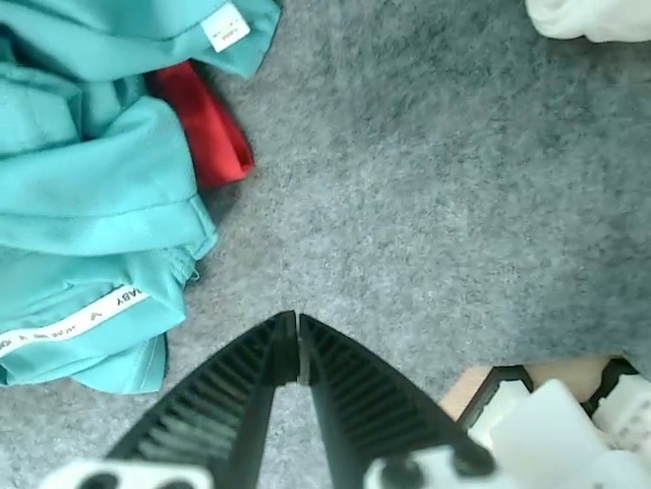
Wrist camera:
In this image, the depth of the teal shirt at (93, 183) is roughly 15.7cm.
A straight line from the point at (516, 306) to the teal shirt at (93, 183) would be 18.2cm long.
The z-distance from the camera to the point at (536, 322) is 21.4cm.
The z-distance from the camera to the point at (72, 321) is 19.9cm.
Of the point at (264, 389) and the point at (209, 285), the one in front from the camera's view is the point at (264, 389).
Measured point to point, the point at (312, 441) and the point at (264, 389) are 16.2cm apart.
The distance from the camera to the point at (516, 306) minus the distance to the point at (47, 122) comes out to 6.5cm.
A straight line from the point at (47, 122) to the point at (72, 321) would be 9.1cm long.
